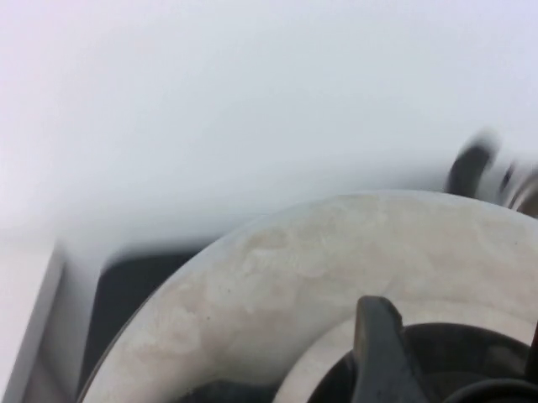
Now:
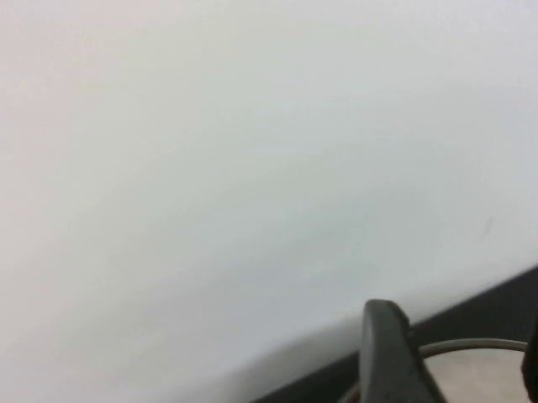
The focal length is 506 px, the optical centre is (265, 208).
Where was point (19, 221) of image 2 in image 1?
out of view
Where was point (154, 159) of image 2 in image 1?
out of view
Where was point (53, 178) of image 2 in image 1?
out of view
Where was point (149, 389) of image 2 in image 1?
[338, 174]
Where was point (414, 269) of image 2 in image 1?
out of view
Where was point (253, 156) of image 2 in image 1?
out of view
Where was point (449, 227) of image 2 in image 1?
out of view
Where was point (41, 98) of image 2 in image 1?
out of view
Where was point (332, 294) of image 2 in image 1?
[521, 149]
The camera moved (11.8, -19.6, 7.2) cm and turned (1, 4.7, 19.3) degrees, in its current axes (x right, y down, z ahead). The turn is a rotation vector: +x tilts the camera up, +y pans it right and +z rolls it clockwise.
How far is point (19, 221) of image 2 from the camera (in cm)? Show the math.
Same point in image 1: out of view, so can't triangulate
Depth by eye ≈ 29.5 cm
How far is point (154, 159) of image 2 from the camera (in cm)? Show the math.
Same point in image 1: out of view, so can't triangulate
Depth by eye ≈ 29.9 cm
